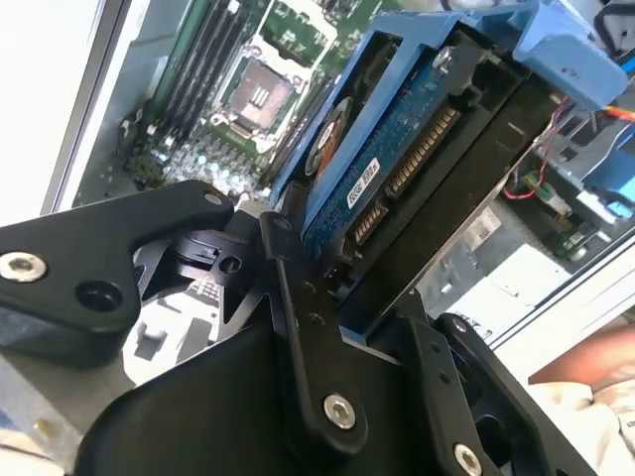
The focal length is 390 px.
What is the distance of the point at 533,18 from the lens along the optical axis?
2.95 inches

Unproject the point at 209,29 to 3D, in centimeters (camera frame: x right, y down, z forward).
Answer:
(-10.2, -20.0, 36.7)

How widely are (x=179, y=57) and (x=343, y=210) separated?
0.352 meters

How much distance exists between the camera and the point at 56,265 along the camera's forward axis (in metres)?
0.065

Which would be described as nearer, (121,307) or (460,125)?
(121,307)

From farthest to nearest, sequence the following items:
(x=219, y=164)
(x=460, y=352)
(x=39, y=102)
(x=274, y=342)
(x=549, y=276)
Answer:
1. (x=219, y=164)
2. (x=549, y=276)
3. (x=39, y=102)
4. (x=460, y=352)
5. (x=274, y=342)

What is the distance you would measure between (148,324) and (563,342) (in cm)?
66.4

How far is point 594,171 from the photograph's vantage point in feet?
1.092

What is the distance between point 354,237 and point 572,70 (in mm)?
58

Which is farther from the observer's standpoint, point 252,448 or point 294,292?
point 294,292

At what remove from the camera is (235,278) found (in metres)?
0.106

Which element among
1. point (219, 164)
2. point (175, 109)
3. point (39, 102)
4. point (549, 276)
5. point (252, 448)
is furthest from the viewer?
point (219, 164)

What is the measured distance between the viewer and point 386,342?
0.341 ft

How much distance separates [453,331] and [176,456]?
3.21 inches

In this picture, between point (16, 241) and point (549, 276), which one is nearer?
point (16, 241)

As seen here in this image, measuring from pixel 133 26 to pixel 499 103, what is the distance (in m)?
0.249

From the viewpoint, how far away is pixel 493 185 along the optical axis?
88 mm

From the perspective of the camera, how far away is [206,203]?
0.329 ft

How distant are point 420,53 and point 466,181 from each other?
4.3 centimetres

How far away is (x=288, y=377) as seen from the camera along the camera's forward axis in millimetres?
69

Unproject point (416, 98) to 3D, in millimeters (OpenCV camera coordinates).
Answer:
(25, -37, 100)

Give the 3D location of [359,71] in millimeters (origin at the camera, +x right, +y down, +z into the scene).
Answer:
(17, -71, 163)

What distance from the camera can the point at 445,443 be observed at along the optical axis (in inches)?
2.65
